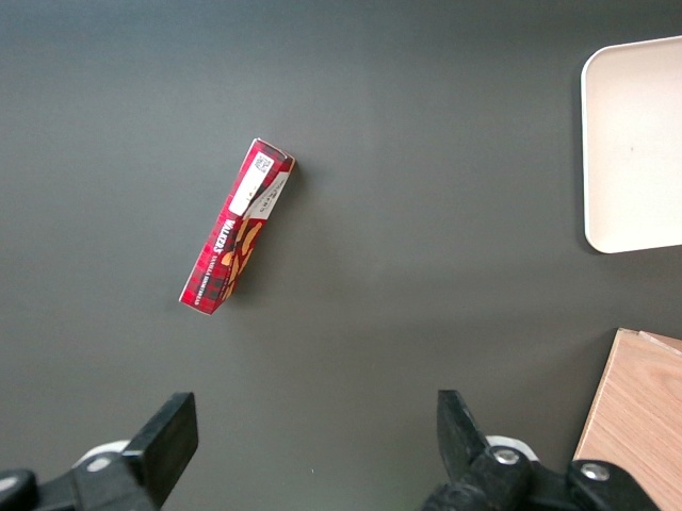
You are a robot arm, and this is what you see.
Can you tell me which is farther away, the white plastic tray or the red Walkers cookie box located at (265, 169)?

The white plastic tray

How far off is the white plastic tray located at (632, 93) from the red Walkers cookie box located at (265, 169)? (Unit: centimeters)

About 48.2 cm

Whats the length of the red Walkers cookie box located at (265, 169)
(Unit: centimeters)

About 20.8 cm

